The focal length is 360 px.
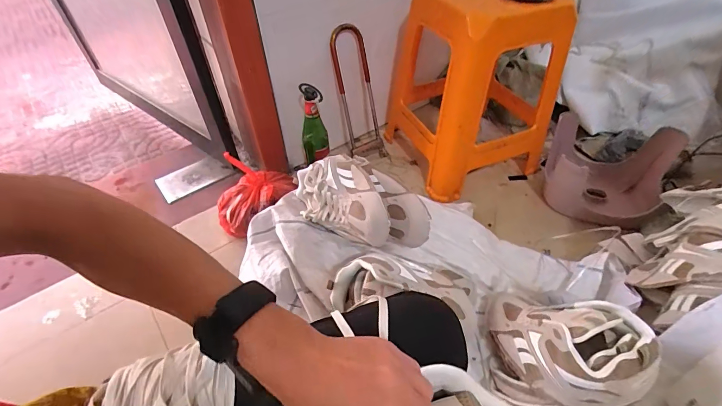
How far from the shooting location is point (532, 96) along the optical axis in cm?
110.3

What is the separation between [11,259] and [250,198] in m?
0.524

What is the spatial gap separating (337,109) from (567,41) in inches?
27.46

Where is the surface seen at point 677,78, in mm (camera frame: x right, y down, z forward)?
(951, -373, 1066)

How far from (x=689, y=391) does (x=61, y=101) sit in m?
1.950

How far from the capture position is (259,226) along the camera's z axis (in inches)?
29.81

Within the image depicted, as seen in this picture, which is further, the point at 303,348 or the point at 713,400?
the point at 713,400

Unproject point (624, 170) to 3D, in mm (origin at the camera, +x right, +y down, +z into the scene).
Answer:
(743, -91, 1001)

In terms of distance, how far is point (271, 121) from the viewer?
1.048m

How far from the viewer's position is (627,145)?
1.123 m

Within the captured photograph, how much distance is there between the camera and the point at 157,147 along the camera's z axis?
1193 millimetres

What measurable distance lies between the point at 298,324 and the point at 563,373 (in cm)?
41.7

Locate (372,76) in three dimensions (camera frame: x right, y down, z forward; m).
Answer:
(0.039, -0.444, 1.243)

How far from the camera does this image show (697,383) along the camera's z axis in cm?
49.4

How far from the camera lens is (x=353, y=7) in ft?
2.915

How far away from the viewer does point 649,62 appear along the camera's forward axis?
1.094m

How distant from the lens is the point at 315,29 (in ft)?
2.853

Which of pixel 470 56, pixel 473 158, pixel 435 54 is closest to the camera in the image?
pixel 470 56

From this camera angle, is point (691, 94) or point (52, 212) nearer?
point (52, 212)

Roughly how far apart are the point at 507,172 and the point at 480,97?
311mm

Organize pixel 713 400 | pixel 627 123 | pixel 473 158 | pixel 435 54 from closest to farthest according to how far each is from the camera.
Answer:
1. pixel 713 400
2. pixel 473 158
3. pixel 435 54
4. pixel 627 123

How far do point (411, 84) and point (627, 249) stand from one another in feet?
2.502

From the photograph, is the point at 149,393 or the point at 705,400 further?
the point at 705,400
